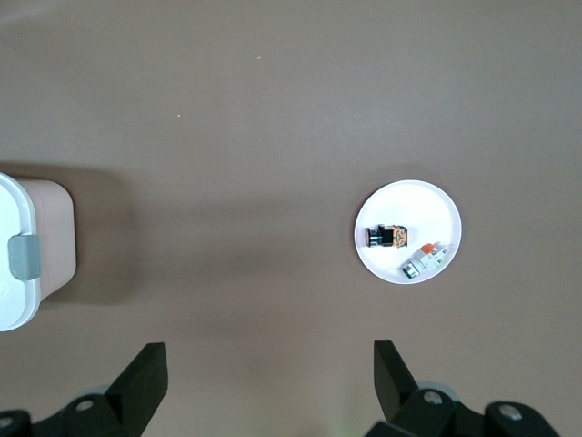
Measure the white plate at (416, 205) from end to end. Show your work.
Actual size ≈ 18.4 cm
Edges: (355, 232), (461, 232)
Size in pixels = 461 - 355 = 106 px
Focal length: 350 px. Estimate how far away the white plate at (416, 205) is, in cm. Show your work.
Depth = focal length · actual size / size in pixels = 350 · 18.4 / 106 = 60.8 cm
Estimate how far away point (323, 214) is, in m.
0.625
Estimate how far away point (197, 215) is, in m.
0.634
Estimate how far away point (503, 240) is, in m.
0.621
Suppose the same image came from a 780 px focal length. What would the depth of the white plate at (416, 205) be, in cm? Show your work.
Depth = focal length · actual size / size in pixels = 780 · 18.4 / 106 = 135.4 cm
